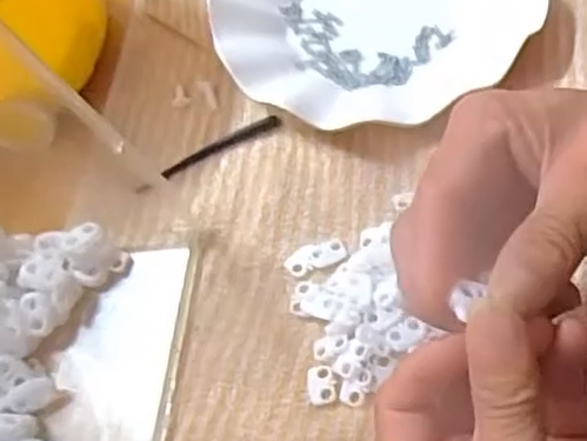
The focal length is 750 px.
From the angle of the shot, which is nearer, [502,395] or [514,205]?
[502,395]

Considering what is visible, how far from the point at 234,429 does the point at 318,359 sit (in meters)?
0.050

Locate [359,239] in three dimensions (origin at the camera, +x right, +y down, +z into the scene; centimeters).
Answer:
(3.4, 1.0, 38.0)

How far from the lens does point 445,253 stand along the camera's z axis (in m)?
0.249

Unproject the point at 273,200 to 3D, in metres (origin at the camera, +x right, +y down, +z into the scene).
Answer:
(-0.010, -0.010, 0.404)

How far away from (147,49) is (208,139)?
8.0cm

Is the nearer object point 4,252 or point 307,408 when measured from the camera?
point 307,408

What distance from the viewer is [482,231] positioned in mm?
254

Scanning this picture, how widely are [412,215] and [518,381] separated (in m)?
0.070

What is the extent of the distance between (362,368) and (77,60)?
9.21 inches

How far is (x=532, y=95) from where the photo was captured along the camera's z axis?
267 mm

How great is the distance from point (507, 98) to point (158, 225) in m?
0.204

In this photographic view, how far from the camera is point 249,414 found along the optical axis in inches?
13.65

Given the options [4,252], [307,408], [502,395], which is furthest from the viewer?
[4,252]

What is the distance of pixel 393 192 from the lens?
1.269ft

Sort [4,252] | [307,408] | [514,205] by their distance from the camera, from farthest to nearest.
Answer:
[4,252] > [307,408] > [514,205]

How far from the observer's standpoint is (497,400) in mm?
222

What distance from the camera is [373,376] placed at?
33.8cm

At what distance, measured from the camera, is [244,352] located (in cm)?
36.4

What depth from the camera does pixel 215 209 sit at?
408mm

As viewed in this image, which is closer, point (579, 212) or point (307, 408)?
point (579, 212)

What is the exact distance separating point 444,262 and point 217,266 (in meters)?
0.164

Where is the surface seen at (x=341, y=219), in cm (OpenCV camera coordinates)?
(2.6, 0.0, 38.9)
